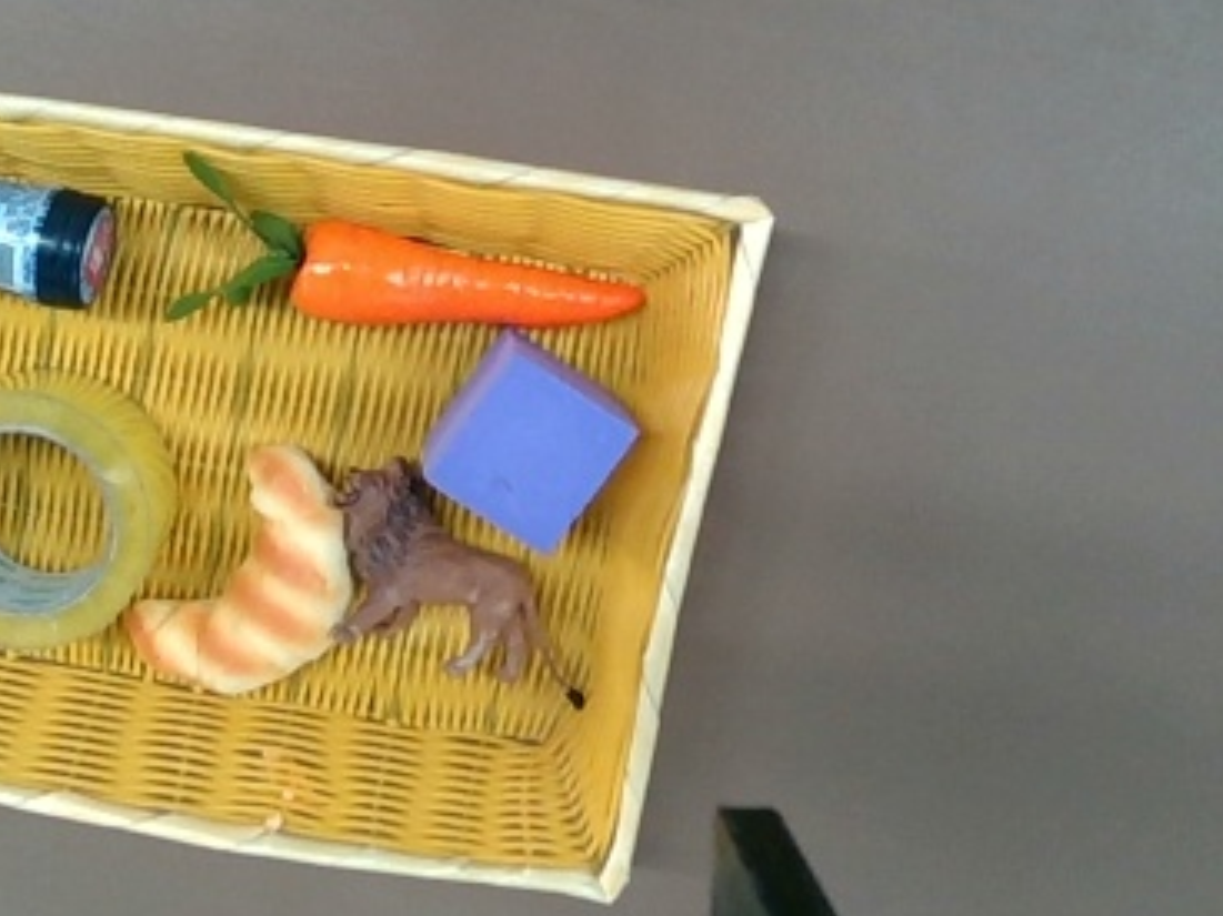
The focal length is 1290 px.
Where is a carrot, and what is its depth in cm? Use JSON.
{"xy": [351, 271], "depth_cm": 51.6}
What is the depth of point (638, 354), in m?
0.547
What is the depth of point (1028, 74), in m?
0.527
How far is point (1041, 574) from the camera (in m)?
0.562
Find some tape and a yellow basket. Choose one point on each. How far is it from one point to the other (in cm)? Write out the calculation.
Tape: pixel (4, 604), depth: about 54.1 cm
Yellow basket: pixel (374, 761), depth: about 56.9 cm
Offset across the image: about 17.1 cm
Depth offset = 56.9 - 54.1 = 2.8 cm
Distance = sqrt(offset across the image^2 + depth offset^2) = sqrt(17.1^2 + 2.8^2) = 17.3 cm
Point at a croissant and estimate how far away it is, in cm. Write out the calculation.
Pixel: (234, 644)
Edge pixels: (188, 681), (332, 493)
Size in pixels = sqrt((332 - 188)^2 + (681 - 493)^2) = 237 px
Real size: about 10.4 cm
Depth = focal length * real size / size in pixels = 1290 * 10.4 / 237 = 56.6 cm
